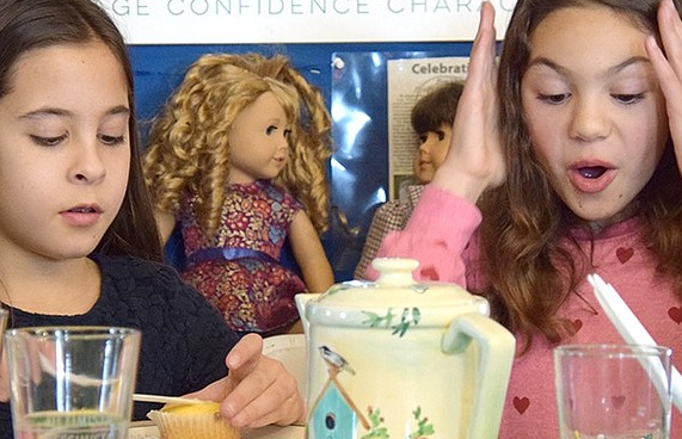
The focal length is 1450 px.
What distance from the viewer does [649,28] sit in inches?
65.4

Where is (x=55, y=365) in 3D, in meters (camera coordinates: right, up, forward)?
(-0.17, -0.09, 0.86)

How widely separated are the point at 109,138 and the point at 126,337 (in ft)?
2.74

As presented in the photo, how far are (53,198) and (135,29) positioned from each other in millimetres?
772

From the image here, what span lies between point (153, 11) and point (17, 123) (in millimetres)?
728

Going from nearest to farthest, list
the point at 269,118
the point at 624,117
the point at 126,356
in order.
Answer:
1. the point at 126,356
2. the point at 624,117
3. the point at 269,118

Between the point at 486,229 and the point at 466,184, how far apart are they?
138 mm

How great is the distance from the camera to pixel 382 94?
241cm

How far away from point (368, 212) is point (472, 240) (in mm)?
642

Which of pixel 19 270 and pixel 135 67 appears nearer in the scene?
pixel 19 270

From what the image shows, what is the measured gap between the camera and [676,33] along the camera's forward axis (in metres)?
1.62

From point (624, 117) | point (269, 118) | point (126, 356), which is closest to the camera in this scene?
point (126, 356)

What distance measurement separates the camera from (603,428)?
87cm

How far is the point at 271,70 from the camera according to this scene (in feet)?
7.72

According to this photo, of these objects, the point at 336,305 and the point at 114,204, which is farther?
the point at 114,204

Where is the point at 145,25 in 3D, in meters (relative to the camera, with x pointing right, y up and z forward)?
(-0.32, 0.32, 2.37)

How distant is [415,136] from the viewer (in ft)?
7.93

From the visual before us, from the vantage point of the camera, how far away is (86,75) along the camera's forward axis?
66.6 inches

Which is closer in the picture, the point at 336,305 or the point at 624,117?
the point at 336,305

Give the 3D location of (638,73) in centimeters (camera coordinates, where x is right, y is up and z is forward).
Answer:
(33, 16, 163)

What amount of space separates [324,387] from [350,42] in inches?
59.4

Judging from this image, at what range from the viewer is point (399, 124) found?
2413mm

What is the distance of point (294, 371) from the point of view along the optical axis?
1711 millimetres
